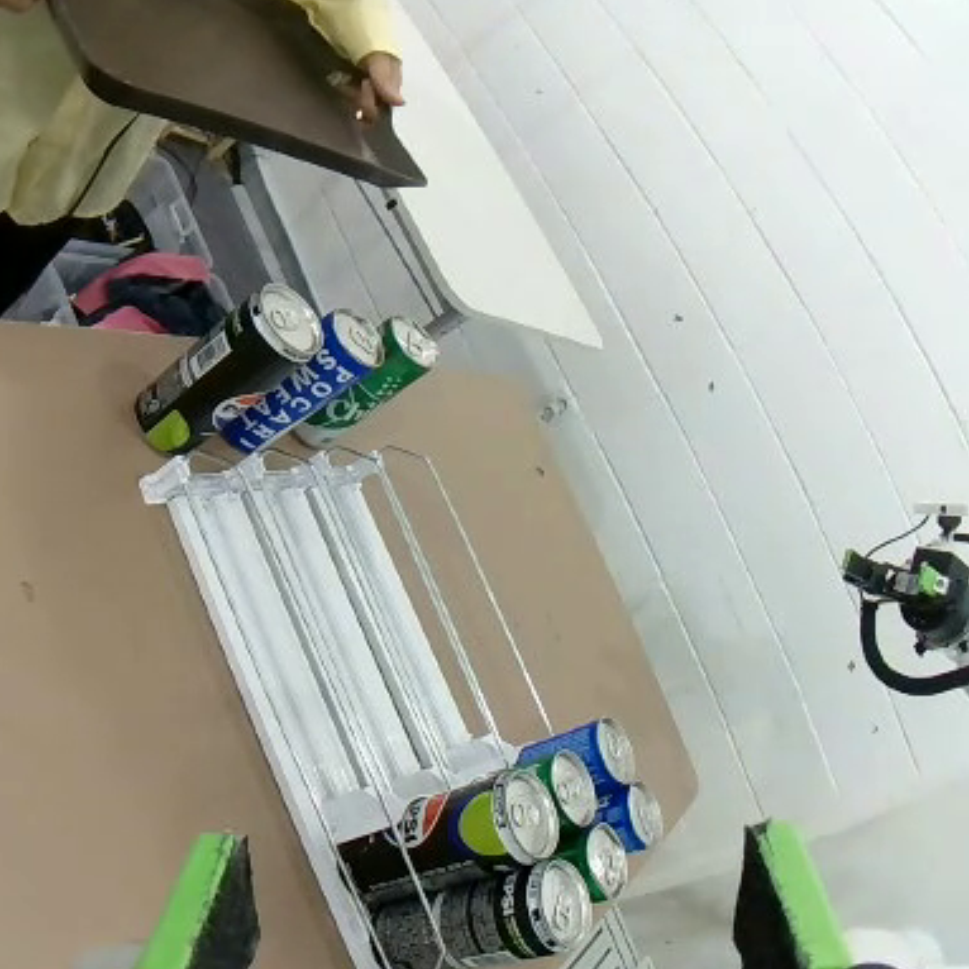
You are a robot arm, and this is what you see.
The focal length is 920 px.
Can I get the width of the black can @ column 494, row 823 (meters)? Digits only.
0.054
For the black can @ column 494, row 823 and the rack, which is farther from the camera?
rack
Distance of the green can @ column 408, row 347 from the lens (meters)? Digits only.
0.677
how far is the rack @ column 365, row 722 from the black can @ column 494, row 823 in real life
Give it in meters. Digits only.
0.182
